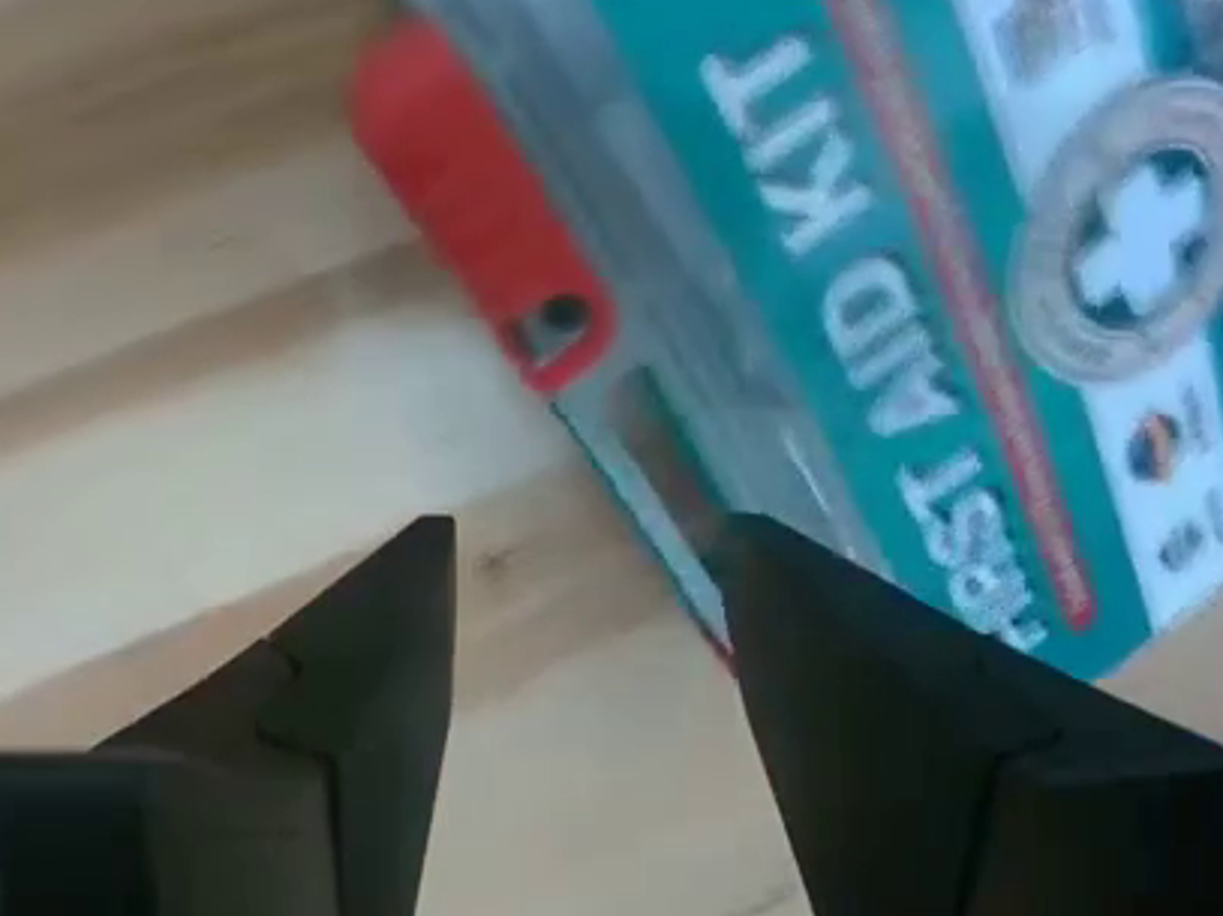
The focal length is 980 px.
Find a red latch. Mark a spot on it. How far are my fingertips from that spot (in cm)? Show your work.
Where the fingertips would meet: at (593, 548), depth ≈ 10.9 cm
Red latch: at (482, 196), depth ≈ 10.6 cm
Ahead = object depth - fingertip depth = 10.6 - 10.9 = -0.3 cm
Right of the fingertips ≈ -1.2 cm
Down from the fingertips ≈ -3.9 cm
Straight-line distance = √(ahead² + right² + down²) = √((-0.3)² + (-1.2)² + (-3.9)²) = 4.1 cm
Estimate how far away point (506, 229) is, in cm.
10.8
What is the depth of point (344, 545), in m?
0.156
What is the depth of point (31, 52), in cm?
11.8
